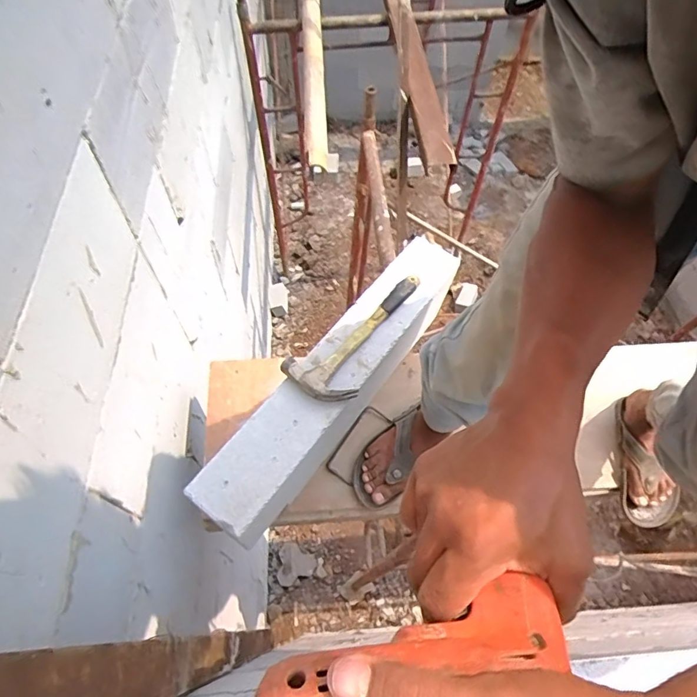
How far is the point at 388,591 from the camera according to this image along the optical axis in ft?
7.31

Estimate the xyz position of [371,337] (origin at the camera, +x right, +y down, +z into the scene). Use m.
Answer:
(0.036, -0.017, 0.740)

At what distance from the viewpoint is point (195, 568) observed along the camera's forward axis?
0.98 m

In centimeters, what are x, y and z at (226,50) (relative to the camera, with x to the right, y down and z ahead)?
(-39.8, -97.2, 152.0)

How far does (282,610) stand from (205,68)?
7.017ft

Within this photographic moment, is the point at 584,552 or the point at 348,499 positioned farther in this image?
the point at 348,499

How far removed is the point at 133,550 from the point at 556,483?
0.64 metres

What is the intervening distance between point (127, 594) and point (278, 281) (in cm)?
238.0

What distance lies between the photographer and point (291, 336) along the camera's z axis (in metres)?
2.82

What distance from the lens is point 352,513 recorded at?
0.81 m

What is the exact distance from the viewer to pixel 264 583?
6.800 ft

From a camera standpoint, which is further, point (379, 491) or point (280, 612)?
point (280, 612)

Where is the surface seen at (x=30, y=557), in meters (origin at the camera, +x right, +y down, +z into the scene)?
(-0.304, 0.200, 0.446)

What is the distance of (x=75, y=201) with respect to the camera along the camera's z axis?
54.8 centimetres

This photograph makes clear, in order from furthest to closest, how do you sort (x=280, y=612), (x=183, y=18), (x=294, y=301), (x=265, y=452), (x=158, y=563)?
(x=294, y=301) > (x=280, y=612) > (x=183, y=18) > (x=158, y=563) > (x=265, y=452)

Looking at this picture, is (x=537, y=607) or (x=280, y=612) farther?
(x=280, y=612)

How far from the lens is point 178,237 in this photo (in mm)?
976

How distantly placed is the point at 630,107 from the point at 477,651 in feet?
0.95

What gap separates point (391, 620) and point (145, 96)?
7.375 ft

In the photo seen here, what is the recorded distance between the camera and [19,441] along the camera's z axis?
0.44 meters

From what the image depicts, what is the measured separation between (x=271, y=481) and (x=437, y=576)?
16.50 inches

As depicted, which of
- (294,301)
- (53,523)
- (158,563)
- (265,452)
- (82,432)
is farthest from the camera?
(294,301)

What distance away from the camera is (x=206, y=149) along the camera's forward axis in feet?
4.03
